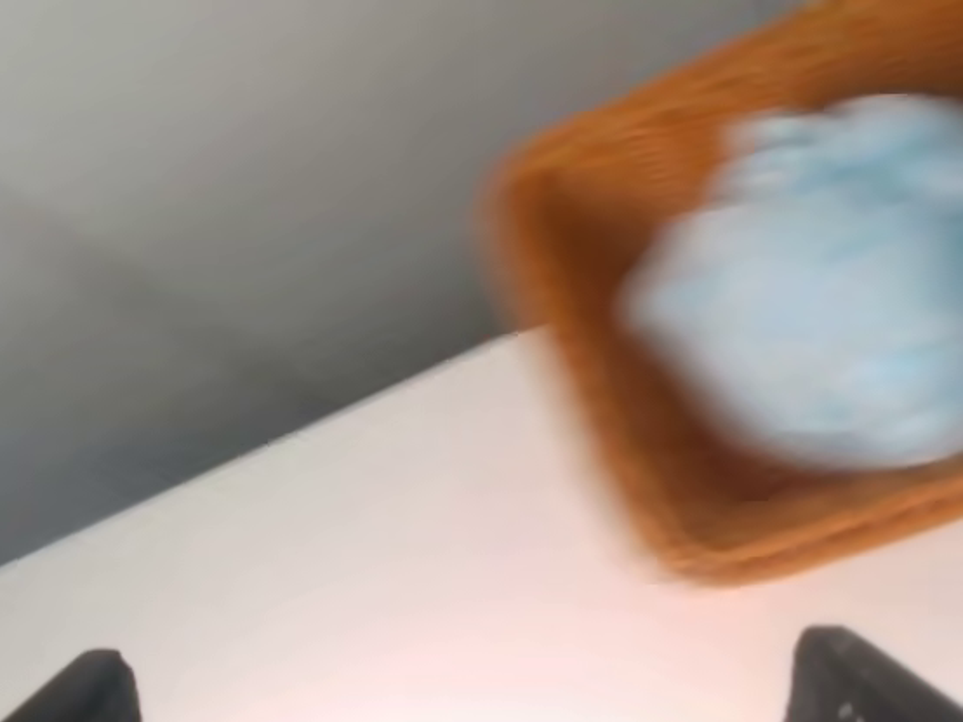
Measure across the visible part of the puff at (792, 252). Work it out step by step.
Real span ≈ 14.1 cm
Opposite edges: (792, 110), (792, 461)
Span in the image = 461 - 110 = 351 px
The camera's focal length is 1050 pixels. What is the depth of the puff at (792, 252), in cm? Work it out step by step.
Distance from the camera = focal length * real span / span in the image = 1050 * 14.1 / 351 = 42.2 cm
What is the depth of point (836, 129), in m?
0.405
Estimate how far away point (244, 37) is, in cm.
44.5
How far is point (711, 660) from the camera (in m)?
0.439
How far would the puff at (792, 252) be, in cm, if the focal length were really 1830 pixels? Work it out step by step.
Distance from the camera = focal length * real span / span in the image = 1830 * 14.1 / 351 = 73.5 cm
